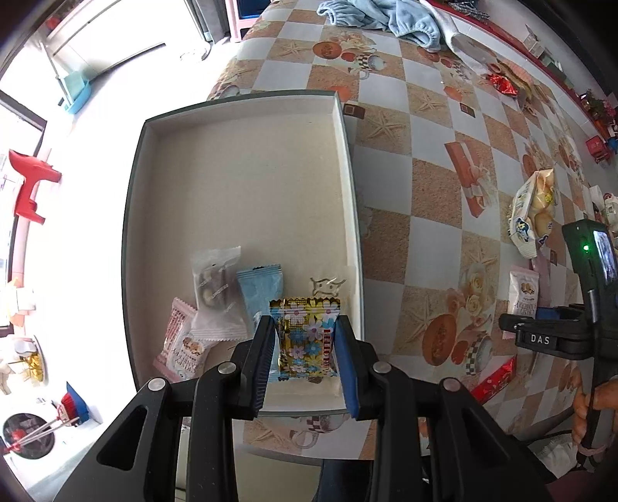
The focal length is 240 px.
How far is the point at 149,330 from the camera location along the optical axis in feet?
0.634

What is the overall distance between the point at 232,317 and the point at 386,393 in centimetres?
14.4

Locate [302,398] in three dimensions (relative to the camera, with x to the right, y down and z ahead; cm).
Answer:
(-0.1, 11.8, 18.4)

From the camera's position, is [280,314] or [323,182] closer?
[280,314]

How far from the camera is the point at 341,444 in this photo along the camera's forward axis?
0.189 meters

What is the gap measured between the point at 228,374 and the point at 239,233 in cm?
14.9

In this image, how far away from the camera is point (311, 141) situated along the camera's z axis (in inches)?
8.37

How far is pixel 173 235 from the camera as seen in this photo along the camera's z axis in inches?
7.93

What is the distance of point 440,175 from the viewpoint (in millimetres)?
211

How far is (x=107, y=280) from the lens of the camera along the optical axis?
23.4cm

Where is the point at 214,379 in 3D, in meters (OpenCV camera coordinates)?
(-0.030, 0.039, 0.069)

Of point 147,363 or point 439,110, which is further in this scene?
point 439,110

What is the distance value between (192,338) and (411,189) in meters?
0.244

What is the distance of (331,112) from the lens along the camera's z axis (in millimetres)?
213

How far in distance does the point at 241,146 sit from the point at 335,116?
0.098m

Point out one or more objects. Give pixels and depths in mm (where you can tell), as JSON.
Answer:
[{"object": "pink packet", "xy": [182, 343], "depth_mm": 175}, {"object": "shallow white box", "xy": [247, 116], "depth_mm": 211}, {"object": "light blue packet", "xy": [261, 287], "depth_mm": 188}, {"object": "clear packet", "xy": [216, 293]}, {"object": "blue cloth", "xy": [386, 19]}, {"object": "gold flowered snack packet", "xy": [307, 336], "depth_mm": 119}]

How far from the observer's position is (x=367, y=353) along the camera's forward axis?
0.285 feet
